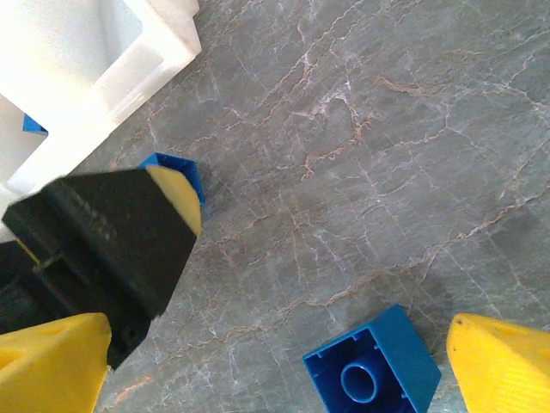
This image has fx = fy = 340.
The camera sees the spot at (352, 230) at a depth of 163 mm.
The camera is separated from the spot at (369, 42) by 164 mm.
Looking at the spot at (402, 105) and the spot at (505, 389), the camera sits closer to the spot at (505, 389).
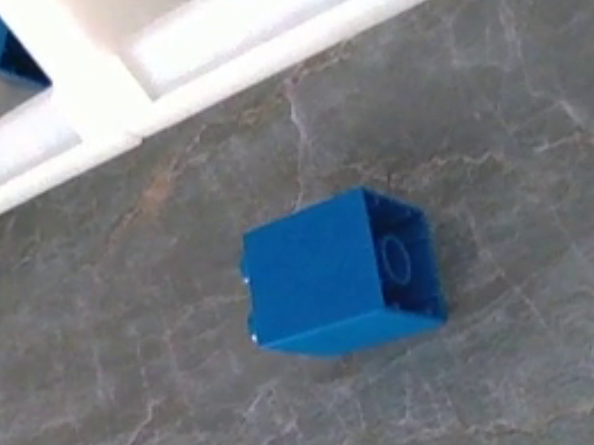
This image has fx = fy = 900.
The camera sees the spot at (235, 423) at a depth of 269 mm.
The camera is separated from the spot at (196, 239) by 292 mm.
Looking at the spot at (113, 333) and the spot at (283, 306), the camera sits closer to the spot at (283, 306).
